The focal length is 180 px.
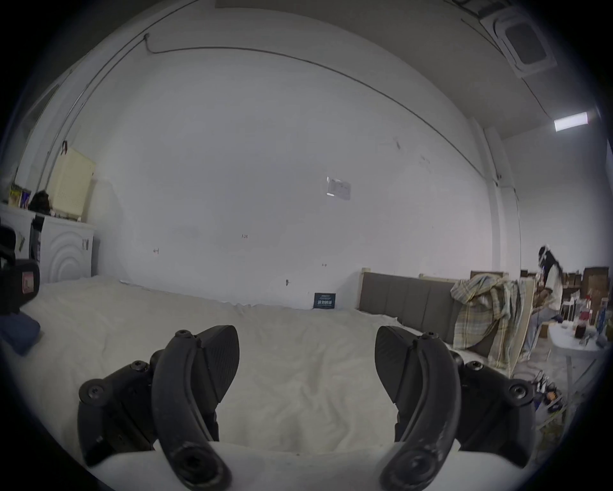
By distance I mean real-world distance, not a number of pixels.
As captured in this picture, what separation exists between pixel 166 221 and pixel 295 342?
1150mm

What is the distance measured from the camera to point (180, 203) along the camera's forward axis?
41.76 inches

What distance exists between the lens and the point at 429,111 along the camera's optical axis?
203.9 cm

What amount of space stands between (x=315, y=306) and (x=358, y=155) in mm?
1379

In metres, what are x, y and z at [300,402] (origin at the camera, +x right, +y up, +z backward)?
(-0.014, -0.363, -0.320)

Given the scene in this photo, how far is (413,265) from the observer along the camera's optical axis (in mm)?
1672

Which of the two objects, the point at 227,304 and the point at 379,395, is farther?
the point at 227,304

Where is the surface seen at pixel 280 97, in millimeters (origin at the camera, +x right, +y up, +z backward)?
(-240, 1392, -1319)

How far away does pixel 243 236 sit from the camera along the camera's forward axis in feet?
3.908

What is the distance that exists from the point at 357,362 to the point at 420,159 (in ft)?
7.782

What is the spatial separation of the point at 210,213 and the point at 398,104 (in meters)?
2.752

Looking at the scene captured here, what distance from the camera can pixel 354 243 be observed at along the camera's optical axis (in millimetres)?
1455

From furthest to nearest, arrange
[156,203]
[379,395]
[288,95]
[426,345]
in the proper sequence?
1. [288,95]
2. [156,203]
3. [379,395]
4. [426,345]

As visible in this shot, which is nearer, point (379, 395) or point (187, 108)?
point (379, 395)

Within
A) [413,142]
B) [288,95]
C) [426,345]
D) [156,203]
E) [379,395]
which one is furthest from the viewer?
[413,142]

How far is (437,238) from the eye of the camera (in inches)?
72.70

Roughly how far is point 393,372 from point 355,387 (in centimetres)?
45.7

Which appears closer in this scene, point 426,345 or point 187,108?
point 426,345

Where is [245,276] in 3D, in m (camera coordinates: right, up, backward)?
(-0.414, -0.209, -1.181)

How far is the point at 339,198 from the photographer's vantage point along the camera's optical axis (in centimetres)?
143.2

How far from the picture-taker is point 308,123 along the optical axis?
54.49 inches

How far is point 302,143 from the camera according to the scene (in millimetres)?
1357

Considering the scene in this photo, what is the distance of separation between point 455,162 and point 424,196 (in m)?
1.465
